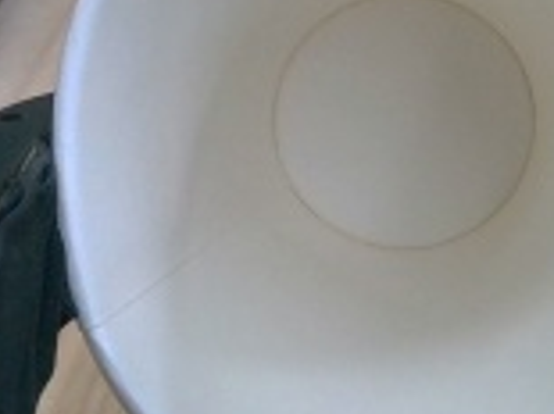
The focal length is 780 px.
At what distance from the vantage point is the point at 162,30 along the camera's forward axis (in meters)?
0.093

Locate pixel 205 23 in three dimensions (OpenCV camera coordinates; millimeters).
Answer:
(-9, -24, 101)

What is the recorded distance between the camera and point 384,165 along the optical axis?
14.1 centimetres

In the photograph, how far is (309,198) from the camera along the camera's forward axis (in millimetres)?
146

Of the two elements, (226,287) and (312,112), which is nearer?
(226,287)

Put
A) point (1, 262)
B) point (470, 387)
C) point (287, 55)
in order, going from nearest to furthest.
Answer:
point (1, 262) < point (470, 387) < point (287, 55)

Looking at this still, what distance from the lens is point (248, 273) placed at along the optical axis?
4.45 inches

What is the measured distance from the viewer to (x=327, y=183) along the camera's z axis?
145 mm

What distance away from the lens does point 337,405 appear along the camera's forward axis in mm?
97

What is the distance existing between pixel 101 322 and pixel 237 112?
51 mm

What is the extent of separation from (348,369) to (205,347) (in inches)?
0.75

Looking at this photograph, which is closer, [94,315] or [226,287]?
[94,315]

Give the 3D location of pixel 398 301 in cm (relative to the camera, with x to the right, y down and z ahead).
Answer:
(1.8, 1.4, 11.8)

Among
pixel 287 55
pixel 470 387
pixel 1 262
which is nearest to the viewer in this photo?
pixel 1 262

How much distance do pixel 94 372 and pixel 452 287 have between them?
106mm

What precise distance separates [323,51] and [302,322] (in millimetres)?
50

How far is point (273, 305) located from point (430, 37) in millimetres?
54

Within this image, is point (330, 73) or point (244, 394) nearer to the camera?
point (244, 394)

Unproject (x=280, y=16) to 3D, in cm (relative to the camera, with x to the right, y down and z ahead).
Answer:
(0.1, -3.0, 11.9)

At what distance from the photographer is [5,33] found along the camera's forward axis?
21.5 cm

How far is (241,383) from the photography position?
0.094 metres

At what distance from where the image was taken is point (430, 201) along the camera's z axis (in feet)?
0.460
